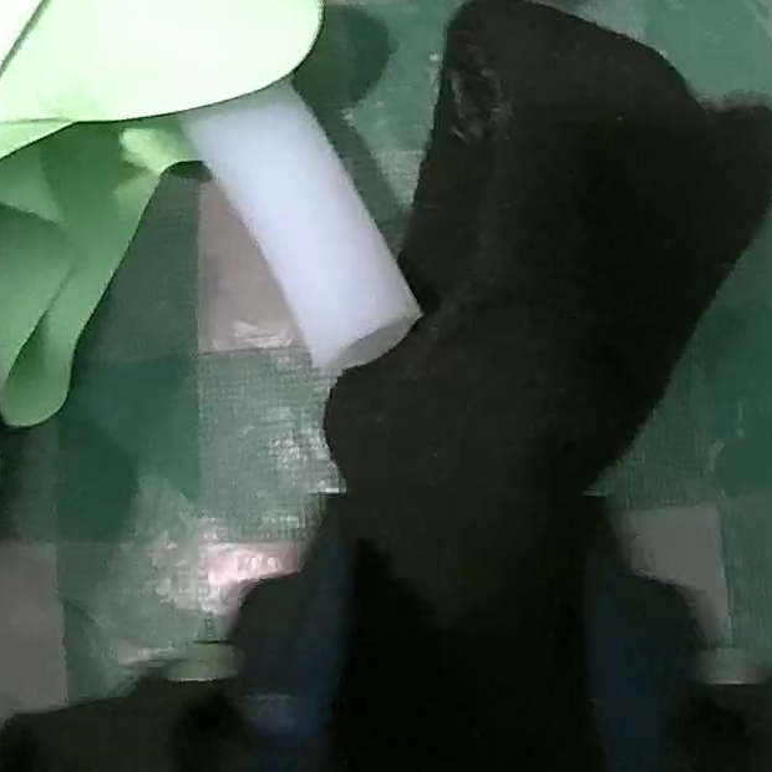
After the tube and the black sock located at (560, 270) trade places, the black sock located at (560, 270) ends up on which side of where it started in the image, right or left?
left
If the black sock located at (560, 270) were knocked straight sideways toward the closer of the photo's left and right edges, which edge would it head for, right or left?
right
